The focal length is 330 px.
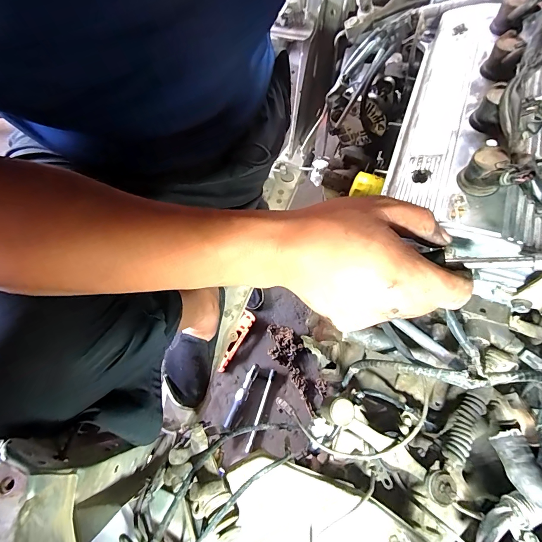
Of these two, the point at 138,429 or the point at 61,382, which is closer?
the point at 61,382

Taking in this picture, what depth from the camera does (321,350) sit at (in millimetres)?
544

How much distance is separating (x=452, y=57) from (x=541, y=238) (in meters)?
0.28

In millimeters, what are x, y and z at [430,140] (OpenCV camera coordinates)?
(183, -149, 375)

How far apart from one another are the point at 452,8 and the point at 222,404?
1166mm

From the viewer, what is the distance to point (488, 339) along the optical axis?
0.37 metres

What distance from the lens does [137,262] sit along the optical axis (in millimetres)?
228

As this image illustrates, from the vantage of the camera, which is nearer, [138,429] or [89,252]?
[89,252]

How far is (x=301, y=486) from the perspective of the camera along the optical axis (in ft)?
1.27

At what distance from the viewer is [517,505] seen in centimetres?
28.0

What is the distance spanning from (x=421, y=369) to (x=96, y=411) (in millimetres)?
328

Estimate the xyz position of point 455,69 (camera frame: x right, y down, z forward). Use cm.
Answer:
(23.6, -25.7, 41.7)

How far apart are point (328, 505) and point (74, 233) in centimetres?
38.7

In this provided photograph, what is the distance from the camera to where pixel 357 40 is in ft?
2.23

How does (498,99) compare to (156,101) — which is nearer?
(156,101)

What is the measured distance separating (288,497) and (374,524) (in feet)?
0.33

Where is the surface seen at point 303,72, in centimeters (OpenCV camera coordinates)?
(7.2, -43.4, 71.6)

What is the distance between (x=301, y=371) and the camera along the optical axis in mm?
1189

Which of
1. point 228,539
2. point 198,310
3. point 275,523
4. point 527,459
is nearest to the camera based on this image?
point 527,459

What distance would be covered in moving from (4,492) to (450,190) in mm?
443

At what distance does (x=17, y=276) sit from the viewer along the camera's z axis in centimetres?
22.7

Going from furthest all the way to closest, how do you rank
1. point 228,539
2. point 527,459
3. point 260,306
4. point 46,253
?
point 260,306 > point 228,539 > point 527,459 > point 46,253

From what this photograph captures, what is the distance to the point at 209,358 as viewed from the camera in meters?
0.69
